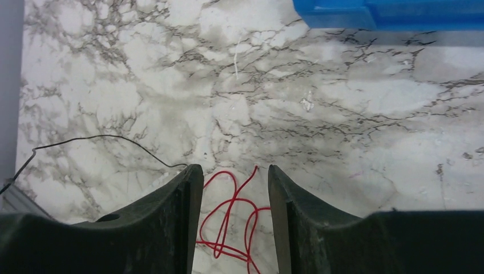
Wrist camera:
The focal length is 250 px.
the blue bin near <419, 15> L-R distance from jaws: 10.0 centimeters to the right.
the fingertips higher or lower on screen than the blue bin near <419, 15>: Lower.
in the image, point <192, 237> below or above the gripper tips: Below.
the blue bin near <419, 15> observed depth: 13.1 centimeters.
